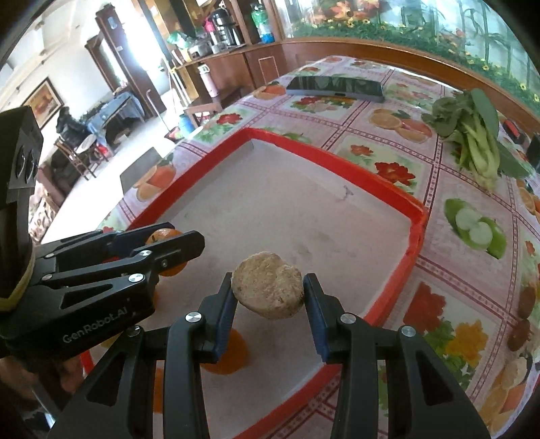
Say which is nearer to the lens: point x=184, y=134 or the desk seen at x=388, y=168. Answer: desk seen at x=388, y=168
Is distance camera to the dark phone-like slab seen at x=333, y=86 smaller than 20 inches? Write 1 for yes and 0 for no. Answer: 1
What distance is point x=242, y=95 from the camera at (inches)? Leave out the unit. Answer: 48
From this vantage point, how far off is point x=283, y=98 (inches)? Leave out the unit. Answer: 12
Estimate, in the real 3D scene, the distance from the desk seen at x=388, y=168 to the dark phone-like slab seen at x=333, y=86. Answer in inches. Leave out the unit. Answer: 8
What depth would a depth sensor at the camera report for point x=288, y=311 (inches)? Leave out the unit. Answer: 4
